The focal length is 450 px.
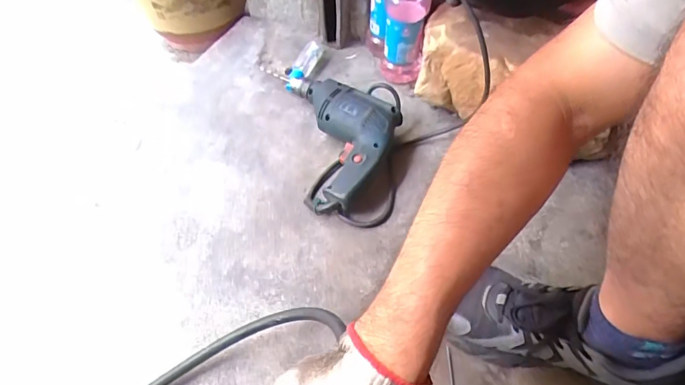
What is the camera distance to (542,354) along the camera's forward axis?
464mm

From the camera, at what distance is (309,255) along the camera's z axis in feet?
1.992

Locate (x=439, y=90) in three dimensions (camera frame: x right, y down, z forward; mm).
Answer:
(153, -160, 699)

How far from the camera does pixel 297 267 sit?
0.600 metres

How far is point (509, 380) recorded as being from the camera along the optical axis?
51.2cm

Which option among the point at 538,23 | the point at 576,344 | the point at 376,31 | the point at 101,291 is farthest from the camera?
the point at 376,31

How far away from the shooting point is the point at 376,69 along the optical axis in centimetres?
86.7

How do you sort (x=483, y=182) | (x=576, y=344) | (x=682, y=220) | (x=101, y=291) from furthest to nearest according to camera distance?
(x=101, y=291)
(x=576, y=344)
(x=483, y=182)
(x=682, y=220)

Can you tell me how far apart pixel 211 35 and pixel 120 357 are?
0.682 meters

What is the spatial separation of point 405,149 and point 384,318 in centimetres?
47.8

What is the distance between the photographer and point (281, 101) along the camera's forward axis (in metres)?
0.794

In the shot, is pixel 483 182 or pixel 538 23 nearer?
pixel 483 182

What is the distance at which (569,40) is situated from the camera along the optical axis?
30.8cm

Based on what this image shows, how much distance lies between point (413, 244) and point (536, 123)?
117 mm

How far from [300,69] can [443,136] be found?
0.295m

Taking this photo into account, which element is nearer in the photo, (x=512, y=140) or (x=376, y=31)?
(x=512, y=140)

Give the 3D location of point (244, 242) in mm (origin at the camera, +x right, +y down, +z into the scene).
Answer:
(-137, 70, 620)

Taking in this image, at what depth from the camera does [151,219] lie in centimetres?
64.3

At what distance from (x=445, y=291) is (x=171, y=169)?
1.808ft

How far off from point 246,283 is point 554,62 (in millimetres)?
446

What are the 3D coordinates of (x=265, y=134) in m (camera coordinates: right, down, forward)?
(-0.129, -0.098, 0.747)

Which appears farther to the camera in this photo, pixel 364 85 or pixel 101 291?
pixel 364 85

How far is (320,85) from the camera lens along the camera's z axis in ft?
2.396
